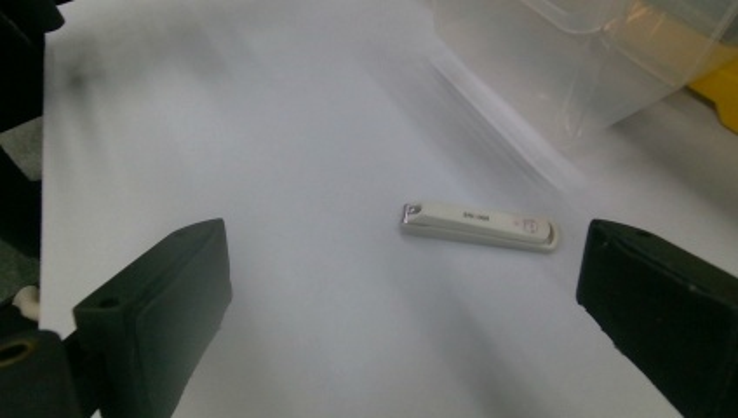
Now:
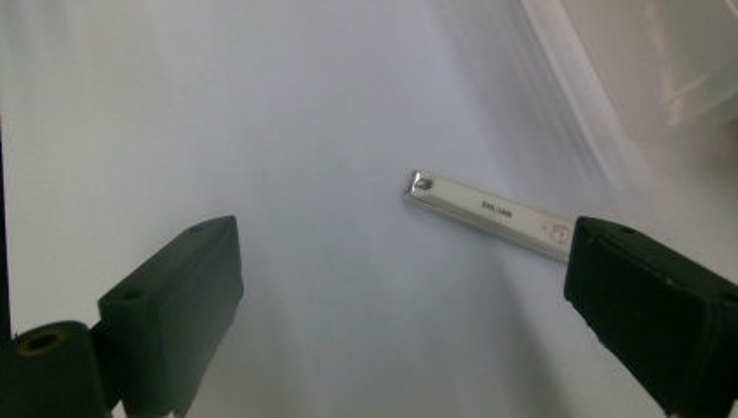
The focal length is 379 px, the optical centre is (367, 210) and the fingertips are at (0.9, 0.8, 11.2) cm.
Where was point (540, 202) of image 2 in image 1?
[506, 208]
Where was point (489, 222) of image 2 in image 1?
[472, 227]
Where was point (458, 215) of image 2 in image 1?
[446, 228]
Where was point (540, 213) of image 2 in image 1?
[511, 214]
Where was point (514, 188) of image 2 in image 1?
[482, 202]
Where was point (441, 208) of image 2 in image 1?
[431, 226]
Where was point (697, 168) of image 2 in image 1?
[613, 167]
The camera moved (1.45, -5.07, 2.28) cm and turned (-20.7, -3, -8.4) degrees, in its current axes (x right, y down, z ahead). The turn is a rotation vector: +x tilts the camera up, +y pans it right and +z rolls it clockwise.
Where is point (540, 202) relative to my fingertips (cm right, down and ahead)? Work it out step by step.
In image 1: (506, 208)
Lens distortion: small
Corrected for the turn = (506, 208) rotated by (20.7, 3, 8.4) degrees = (548, 88)
Parallax in y = 88 - 202 = -114 px
Pixels from centre = 88 - 210 = -122 px
Depth = (focal length * move down - pixels from centre * move ahead) / parallax = (379 * (-5.07) - (-122) * 2.28) / (-114) = (-1921.53 - (-278.16)) / (-114) = -1643.37 / (-114) = 14.4 cm
Right of the camera = (x - centre x) * depth / focal length = (540 - 367) * 14.4 / 379 = 6.6 cm
Down from the camera = (y - centre y) * depth / focal length = (202 - 210) * 14.4 / 379 = -0.3 cm
From the fingertips = (right, down, depth) - fingertips = (6.6, -0.3, 14.4) - (0.9, 0.8, 11.2) = (5.7, -1.1, 3.2) cm
Between the fingers? no
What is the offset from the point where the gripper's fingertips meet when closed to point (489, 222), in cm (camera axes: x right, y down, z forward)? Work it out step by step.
In image 1: (472, 227)
Lens distortion: small
Corrected for the turn = (472, 227) rotated by (20.7, 3, 8.4) degrees = (506, 104)
Parallax in y = 104 - 222 = -118 px
Pixels from centre = 104 - 210 = -106 px
Depth = (focal length * move down - pixels from centre * move ahead) / parallax = (379 * (-5.07) - (-106) * 2.28) / (-118) = (-1921.53 - (-241.68)) / (-118) = -1679.85 / (-118) = 14.2 cm
Right of the camera = (x - centre x) * depth / focal length = (489 - 367) * 14.2 / 379 = 4.6 cm
Down from the camera = (y - centre y) * depth / focal length = (222 - 210) * 14.2 / 379 = 0.4 cm
From the fingertips = (right, down, depth) - fingertips = (4.6, 0.4, 14.2) - (0.9, 0.8, 11.2) = (3.7, -0.4, 3.0) cm
Between the fingers? no
